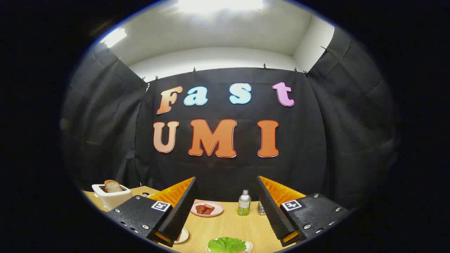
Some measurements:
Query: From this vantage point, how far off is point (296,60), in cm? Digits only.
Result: 143.6
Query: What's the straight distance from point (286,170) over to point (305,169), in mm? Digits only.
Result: 174
